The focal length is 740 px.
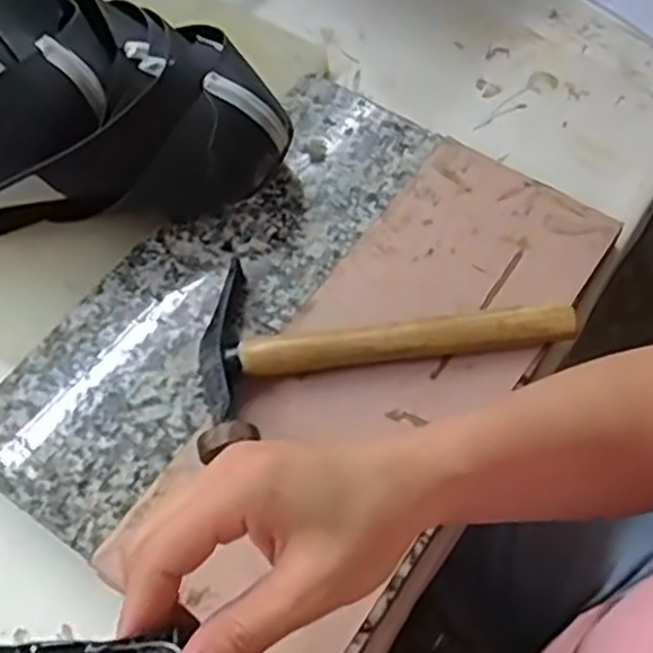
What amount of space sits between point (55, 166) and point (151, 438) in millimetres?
187

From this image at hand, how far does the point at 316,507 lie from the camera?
26.2 cm

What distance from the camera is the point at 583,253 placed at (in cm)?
50.9

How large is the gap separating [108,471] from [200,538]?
21.6 centimetres

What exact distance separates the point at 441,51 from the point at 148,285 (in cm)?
32.4

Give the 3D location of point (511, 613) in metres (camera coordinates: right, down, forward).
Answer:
(0.254, 0.392, 1.004)

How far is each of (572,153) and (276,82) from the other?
246mm

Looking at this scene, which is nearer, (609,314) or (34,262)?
(34,262)

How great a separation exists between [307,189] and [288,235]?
0.142 feet

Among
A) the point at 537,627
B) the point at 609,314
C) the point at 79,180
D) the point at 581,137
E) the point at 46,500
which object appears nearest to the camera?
the point at 46,500

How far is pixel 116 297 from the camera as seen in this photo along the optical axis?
517mm

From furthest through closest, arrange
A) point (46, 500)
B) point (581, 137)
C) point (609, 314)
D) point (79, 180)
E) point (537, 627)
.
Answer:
point (609, 314) → point (537, 627) → point (581, 137) → point (79, 180) → point (46, 500)

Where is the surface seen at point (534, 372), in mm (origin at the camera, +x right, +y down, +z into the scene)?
(135, 30, 473)

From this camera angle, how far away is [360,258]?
518 millimetres

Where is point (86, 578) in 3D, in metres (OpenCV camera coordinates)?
(-0.141, 0.148, 0.455)

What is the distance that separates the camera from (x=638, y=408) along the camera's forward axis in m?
0.348

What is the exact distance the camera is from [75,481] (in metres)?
0.459

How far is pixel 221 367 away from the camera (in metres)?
0.454

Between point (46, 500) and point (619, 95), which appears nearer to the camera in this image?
point (46, 500)

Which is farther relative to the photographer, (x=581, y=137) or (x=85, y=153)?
(x=581, y=137)

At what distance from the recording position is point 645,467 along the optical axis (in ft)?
1.158

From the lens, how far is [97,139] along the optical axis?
1.589 ft

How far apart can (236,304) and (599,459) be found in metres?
0.263
